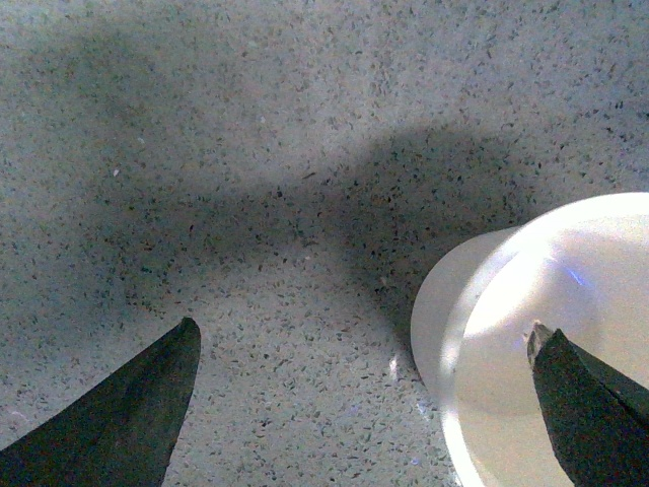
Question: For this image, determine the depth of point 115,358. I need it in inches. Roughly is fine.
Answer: 7 inches.

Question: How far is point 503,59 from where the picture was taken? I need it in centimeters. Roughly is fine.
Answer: 18 centimeters.

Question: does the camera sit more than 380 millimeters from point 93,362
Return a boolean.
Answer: False

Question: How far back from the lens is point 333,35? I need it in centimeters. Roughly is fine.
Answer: 19 centimeters.

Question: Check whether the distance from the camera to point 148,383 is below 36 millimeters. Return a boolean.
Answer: False

